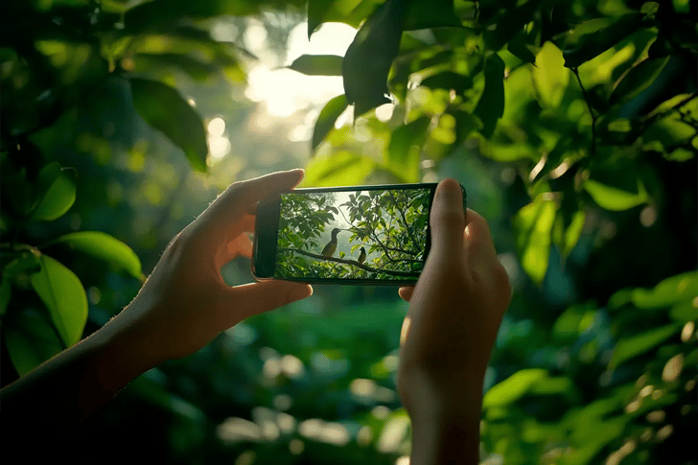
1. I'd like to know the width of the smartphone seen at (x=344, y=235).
roughly 0.064 m
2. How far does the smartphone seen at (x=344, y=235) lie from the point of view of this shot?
roughly 0.417 m
